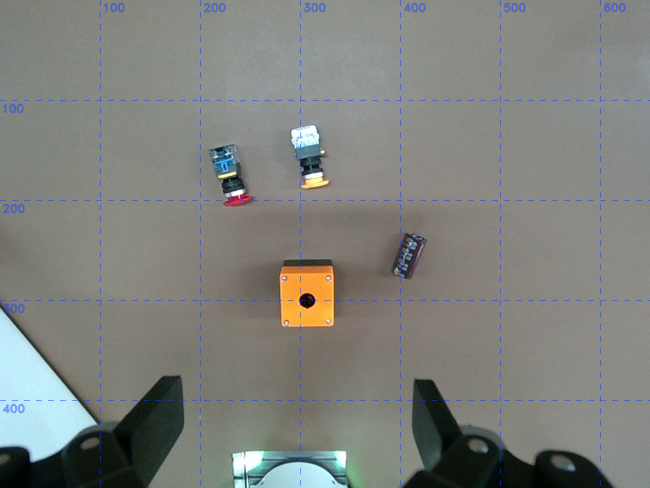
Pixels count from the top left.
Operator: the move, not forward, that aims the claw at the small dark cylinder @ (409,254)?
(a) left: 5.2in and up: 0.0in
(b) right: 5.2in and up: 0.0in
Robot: b
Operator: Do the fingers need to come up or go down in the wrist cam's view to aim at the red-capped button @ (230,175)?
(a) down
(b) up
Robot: b
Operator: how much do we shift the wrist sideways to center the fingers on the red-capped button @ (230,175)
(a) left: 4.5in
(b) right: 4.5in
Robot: a
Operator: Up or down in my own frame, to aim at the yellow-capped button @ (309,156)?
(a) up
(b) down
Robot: a
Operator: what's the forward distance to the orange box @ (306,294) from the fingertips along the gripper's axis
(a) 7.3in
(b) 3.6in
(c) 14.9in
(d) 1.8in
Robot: c
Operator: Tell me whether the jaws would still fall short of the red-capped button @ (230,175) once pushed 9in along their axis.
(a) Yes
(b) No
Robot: a
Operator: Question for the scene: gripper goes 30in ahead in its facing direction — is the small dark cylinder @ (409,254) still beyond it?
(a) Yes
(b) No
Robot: b
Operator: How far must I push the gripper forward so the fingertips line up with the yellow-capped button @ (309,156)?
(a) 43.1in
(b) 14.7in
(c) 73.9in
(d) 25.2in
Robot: b
